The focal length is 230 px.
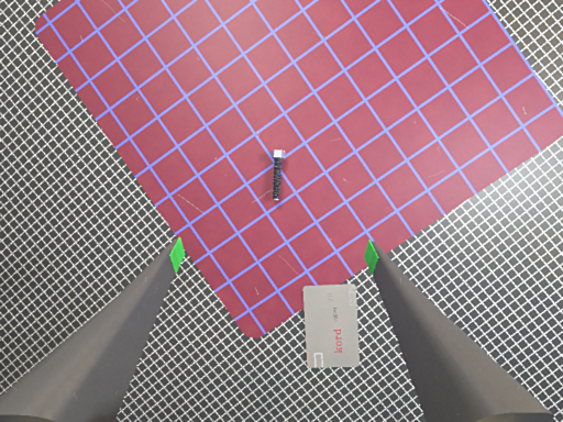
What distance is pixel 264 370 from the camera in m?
0.25

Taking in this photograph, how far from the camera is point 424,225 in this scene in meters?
0.24

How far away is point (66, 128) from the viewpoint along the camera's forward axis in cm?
24.9

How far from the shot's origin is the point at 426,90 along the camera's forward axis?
0.23 meters

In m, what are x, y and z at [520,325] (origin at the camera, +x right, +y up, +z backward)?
(0.241, -0.116, -0.237)

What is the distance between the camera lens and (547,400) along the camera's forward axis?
0.781 ft

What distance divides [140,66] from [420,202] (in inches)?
12.56

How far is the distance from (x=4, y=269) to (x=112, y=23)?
28.8cm

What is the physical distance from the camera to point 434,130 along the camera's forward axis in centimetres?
23.3

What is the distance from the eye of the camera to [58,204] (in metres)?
0.25

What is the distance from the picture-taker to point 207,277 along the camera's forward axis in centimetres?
24.7

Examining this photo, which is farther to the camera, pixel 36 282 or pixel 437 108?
pixel 36 282

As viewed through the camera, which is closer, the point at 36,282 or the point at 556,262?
the point at 556,262

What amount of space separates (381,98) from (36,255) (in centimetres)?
39.9

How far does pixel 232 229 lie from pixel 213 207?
0.03 m

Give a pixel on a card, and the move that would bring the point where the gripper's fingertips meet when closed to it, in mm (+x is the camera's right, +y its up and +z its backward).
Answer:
[331,325], offset (55, -98, -108)

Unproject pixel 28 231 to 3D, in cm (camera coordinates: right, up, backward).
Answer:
(-27.4, -2.2, -25.4)

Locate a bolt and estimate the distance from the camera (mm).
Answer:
(277, 170), 231 mm
